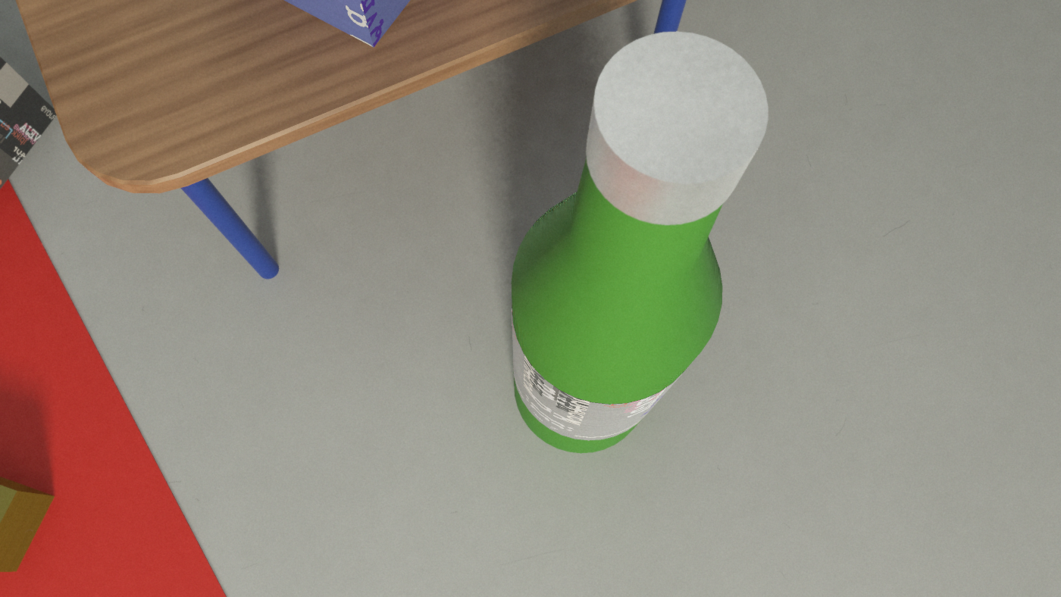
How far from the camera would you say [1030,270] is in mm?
376

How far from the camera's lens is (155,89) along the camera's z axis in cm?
25.6

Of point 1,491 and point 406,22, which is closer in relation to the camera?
point 406,22

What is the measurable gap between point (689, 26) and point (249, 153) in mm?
257

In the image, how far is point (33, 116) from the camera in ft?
1.247

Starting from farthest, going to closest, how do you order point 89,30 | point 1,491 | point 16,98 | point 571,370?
point 16,98, point 1,491, point 89,30, point 571,370

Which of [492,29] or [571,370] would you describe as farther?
[492,29]

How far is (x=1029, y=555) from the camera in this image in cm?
33.5

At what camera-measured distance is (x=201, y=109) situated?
254 millimetres

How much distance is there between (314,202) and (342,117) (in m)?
0.130

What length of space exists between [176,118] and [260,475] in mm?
160

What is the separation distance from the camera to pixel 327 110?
25.5 cm

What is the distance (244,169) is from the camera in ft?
1.269

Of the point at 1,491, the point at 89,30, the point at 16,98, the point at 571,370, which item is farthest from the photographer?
the point at 16,98

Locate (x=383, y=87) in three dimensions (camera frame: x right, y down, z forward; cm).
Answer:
(-4.8, -6.9, 25.8)

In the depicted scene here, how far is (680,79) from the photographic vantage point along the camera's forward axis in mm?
138

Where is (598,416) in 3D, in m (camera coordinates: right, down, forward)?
(0.022, 0.038, 0.257)

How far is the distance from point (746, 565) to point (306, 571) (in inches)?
7.23

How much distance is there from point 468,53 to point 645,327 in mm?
122

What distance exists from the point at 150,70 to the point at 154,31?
0.049 ft

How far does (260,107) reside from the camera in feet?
0.836

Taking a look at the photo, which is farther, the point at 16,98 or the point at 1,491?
the point at 16,98

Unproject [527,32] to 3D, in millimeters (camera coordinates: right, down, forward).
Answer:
(-1, -90, 266)
